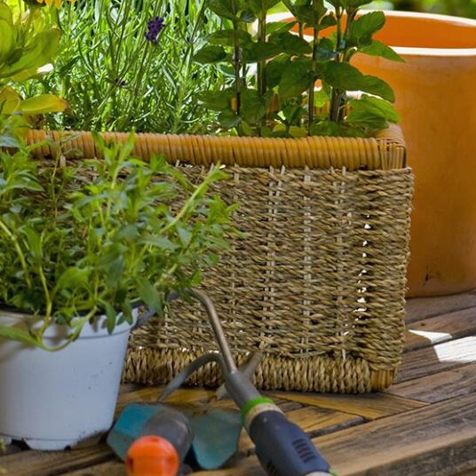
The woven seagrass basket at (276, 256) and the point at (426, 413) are 0.5 ft apart.
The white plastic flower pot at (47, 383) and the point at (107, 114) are 1.0 ft apart.
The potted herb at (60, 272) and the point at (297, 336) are 0.7 ft apart.
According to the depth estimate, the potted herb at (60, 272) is 4.9 ft from the camera.
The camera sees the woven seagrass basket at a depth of 5.3 ft.
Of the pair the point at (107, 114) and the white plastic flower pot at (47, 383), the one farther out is the point at (107, 114).
